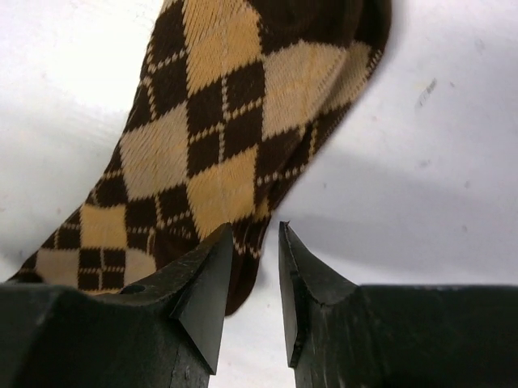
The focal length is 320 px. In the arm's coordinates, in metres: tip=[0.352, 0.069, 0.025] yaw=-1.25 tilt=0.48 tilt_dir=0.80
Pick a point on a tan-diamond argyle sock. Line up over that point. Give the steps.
Tan-diamond argyle sock: at (248, 82)
Spot straight below the gripper: (259, 222)
Gap right in the picture ≈ -0.004 m
Gap up in the picture ≈ 0.065 m
Picture right, in the arm's axes = (cos(yaw), sin(yaw)) = (cos(-1.25), sin(-1.25)) = (0.315, -0.949)
Picture up, in the arm's axes = (-sin(yaw), cos(yaw)) = (0.949, 0.315)
Move = gap right * picture right + gap up * picture up = -0.004 * (0.315, -0.949) + 0.065 * (0.949, 0.315) = (0.060, 0.024) m
Target = tip + move = (0.352, 0.069) + (0.060, 0.024) = (0.412, 0.093) m
Length of the move = sqrt(0.060^2 + 0.024^2) = 0.065 m
Lined up before the move (within 0.02 m)? 0.065 >= 0.02, so no
